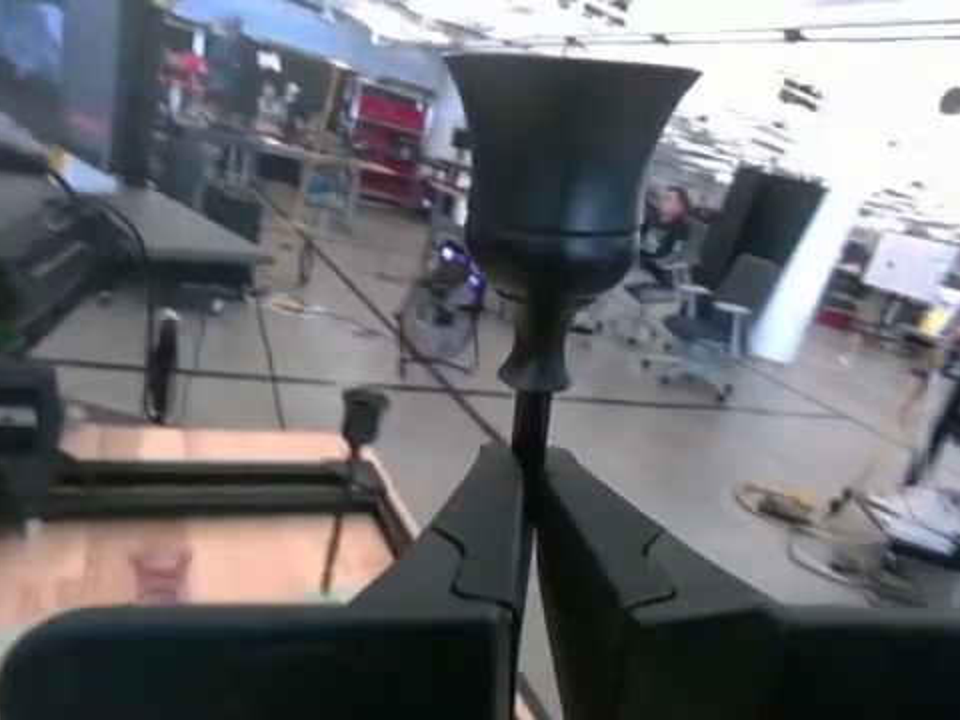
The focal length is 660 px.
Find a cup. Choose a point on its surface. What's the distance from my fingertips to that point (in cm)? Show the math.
Where the fingertips would meet: pixel (528, 476), depth ≈ 10.9 cm
Cup: pixel (569, 121), depth ≈ 8.2 cm
Forward = object depth − fingertip depth = 8.2 − 10.9 = -2.7 cm
Right of the fingertips ≈ 0.3 cm
Down from the fingertips ≈ -4.9 cm
Total distance = √(forward² + right² + down²) = √((-2.7)² + 0.3² + (-4.9)²) = 5.6 cm
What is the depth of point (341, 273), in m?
4.993
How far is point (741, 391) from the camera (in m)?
4.709
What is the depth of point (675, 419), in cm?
389.6
